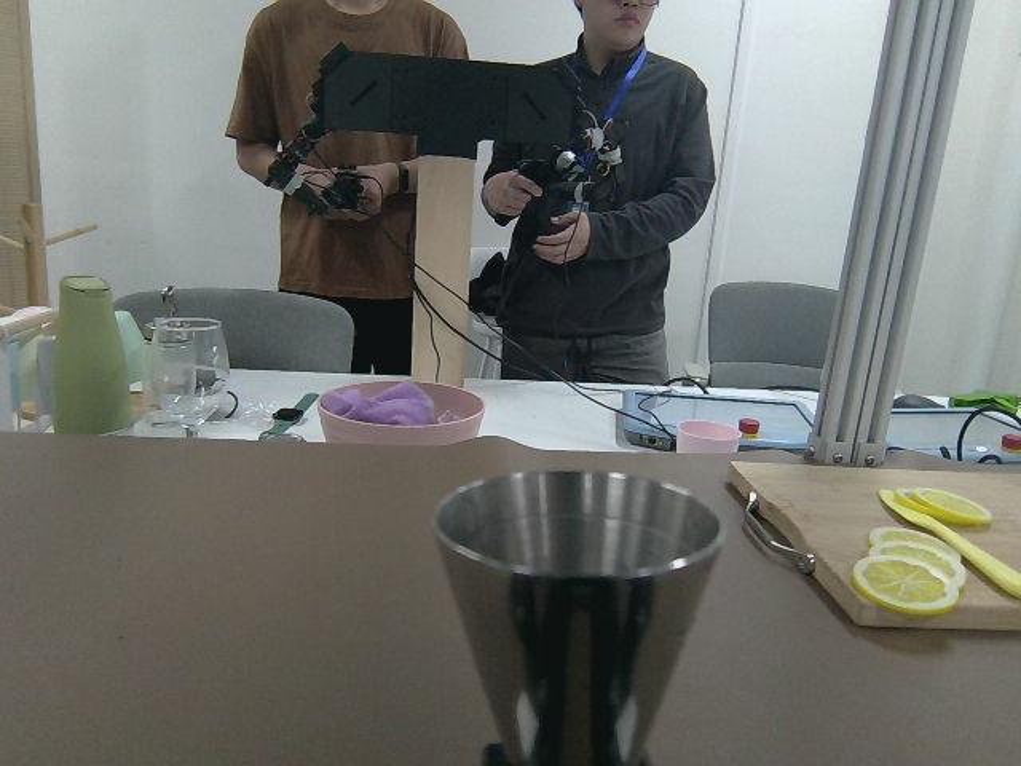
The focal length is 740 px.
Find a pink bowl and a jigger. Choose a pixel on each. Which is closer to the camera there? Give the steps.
Pink bowl: at (452, 399), depth ~ 94.6 cm
Jigger: at (600, 599), depth ~ 13.1 cm
Comparison: 13.1 < 94.6
Closer to the camera: jigger
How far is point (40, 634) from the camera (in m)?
0.388
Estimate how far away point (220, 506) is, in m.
0.550
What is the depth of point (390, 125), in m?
1.195
